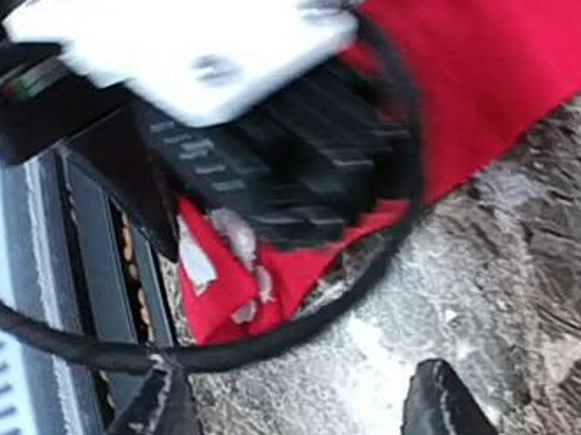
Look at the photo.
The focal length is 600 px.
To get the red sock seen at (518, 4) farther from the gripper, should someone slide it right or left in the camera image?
right
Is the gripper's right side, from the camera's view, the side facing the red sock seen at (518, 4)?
yes
